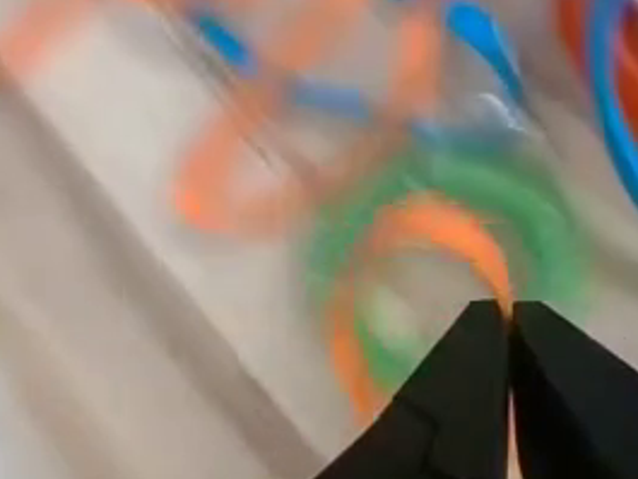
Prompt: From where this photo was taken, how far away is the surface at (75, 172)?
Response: 7.5 inches

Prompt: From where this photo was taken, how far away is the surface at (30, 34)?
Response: 7.5 inches

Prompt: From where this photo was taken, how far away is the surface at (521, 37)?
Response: 5.1 inches

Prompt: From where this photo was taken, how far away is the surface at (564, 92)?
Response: 4.9 inches

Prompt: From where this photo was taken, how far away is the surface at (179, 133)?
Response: 6.8 inches

